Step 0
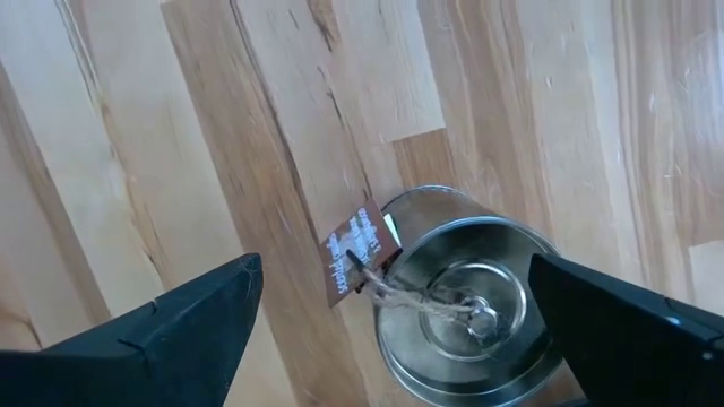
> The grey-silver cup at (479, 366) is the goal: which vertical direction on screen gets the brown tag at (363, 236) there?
down
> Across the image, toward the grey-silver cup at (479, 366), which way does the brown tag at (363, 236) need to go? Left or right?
right
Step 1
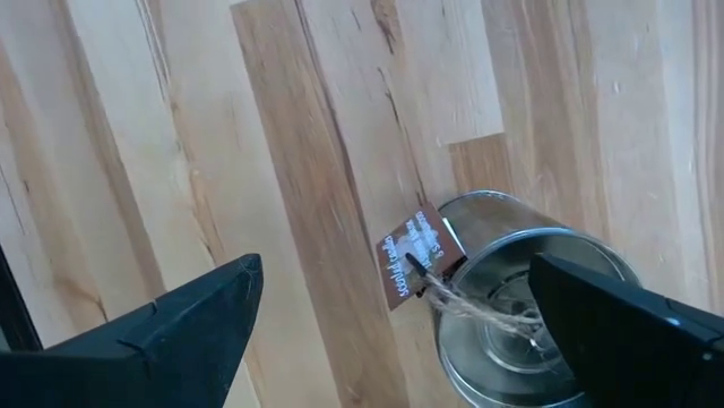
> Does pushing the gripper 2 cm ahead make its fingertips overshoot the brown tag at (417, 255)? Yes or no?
no
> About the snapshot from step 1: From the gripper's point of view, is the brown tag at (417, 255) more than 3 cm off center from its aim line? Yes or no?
no
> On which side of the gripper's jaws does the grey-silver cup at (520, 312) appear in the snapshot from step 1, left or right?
right
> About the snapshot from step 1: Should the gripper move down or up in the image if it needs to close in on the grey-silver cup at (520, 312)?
down
